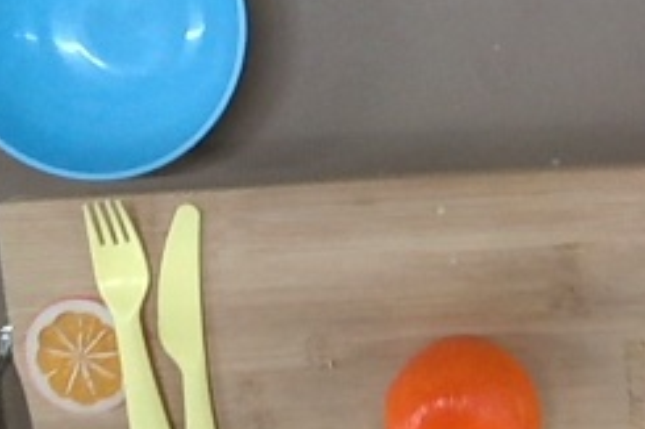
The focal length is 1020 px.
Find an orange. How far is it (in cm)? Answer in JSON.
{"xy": [464, 417], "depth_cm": 44.2}
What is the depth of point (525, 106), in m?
0.49
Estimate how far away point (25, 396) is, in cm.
51.3
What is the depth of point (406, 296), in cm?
49.1
